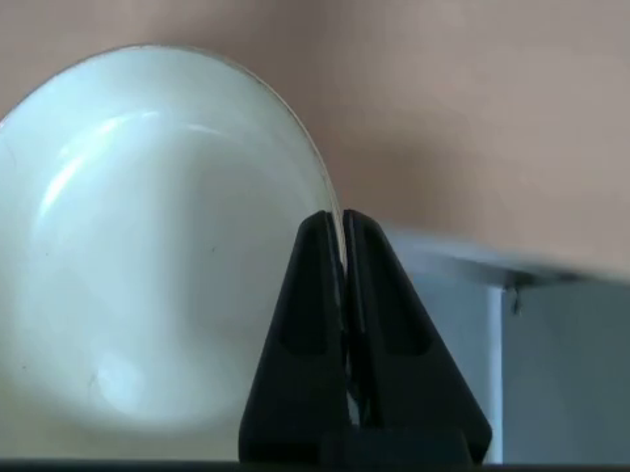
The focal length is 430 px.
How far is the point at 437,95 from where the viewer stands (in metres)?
0.196

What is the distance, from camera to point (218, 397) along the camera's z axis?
0.149 metres

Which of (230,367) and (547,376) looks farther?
(547,376)

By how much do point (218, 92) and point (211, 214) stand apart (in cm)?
4.2

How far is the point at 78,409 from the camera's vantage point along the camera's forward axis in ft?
0.497

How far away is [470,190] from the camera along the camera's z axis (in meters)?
0.185

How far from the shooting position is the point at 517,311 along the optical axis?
0.603 m

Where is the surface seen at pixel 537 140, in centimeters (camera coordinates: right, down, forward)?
(9.5, -4.1, 18.4)

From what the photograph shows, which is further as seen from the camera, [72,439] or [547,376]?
[547,376]

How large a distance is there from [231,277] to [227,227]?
0.018 m

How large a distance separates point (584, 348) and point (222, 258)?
1.172 feet

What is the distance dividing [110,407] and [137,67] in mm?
120

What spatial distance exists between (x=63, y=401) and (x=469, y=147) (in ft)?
0.621

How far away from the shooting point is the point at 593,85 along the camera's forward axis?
0.185 metres

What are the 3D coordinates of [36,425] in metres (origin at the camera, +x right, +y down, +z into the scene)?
(-0.096, 0.065, 0.145)

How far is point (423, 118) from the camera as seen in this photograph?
0.195 metres

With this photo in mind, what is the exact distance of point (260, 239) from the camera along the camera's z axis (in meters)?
0.148

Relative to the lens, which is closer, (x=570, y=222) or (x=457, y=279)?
(x=570, y=222)

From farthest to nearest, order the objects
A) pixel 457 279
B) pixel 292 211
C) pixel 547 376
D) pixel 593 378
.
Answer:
pixel 457 279 > pixel 547 376 > pixel 593 378 > pixel 292 211

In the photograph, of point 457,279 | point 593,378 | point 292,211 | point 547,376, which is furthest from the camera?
point 457,279

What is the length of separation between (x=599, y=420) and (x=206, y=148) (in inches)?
14.37

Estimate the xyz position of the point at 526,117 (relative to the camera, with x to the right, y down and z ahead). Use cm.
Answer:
(9.2, -5.2, 18.7)

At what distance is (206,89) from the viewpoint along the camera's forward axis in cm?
14.4
